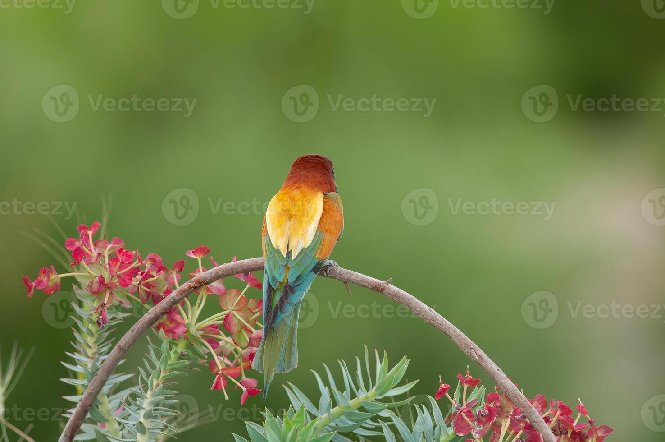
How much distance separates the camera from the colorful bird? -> 80.0 cm
